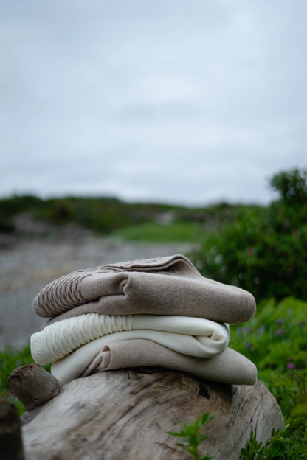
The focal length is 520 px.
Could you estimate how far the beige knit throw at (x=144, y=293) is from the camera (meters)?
Approx. 0.807 m
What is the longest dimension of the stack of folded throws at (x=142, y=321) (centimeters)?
Approx. 35.3 cm
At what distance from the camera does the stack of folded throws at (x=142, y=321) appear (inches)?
Approx. 33.6 in
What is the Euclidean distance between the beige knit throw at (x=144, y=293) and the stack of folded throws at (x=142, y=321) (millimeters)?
Approx. 71 mm
